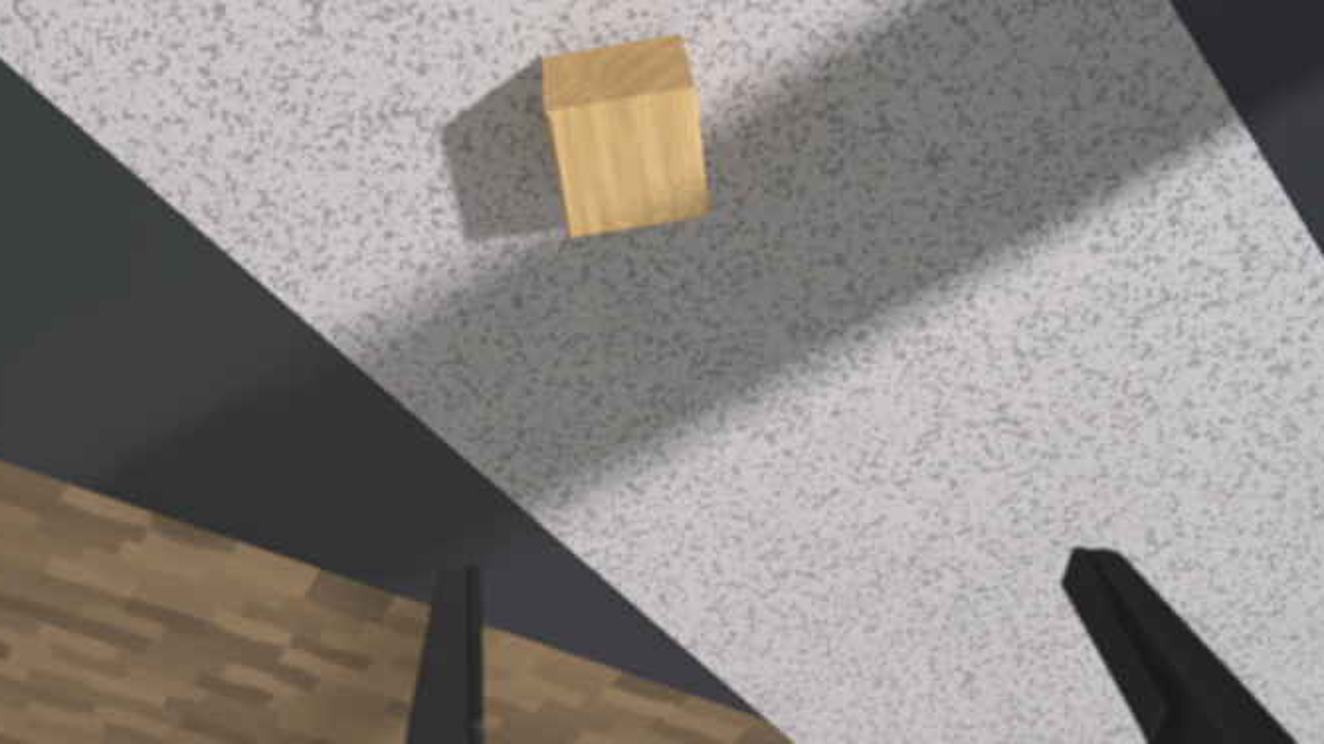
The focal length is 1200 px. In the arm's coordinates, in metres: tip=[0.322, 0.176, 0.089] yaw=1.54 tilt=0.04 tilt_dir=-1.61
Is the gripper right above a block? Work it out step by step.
Block: pixel (624, 135)
Where the gripper would land: (647, 29)
Offset right in the picture ≈ -0.007 m
Offset up in the picture ≈ -0.010 m
Picture right, in the arm's axes = (cos(yaw), sin(yaw)) = (cos(1.54), sin(1.54)) = (0.031, 1.000)
Picture up, in the arm's axes = (-sin(yaw), cos(yaw)) = (-1.000, 0.031)
Move = offset right × picture right + offset up × picture up = -0.007 × (0.031, 1.000) + (-0.010) × (-1.000, 0.031) = (0.010, -0.007) m
New position = tip + move = (0.322, 0.176) + (0.010, -0.007) = (0.332, 0.169) m
Distance to move = √(0.010² + (-0.007)²) = 0.012 m
Lined up (within 0.02 m)? 0.012 < 0.02, so yes
